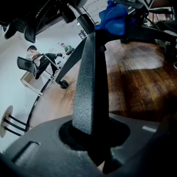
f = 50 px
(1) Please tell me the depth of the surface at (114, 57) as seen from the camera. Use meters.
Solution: 0.259 meters
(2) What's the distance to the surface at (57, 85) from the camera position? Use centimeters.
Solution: 60.8 centimeters
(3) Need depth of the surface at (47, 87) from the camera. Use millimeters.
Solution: 1257 millimeters
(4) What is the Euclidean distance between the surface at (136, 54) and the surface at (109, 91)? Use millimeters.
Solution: 244 millimeters
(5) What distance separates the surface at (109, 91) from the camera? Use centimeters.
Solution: 16.3 centimeters
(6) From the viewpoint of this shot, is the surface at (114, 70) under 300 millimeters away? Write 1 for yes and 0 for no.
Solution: 1
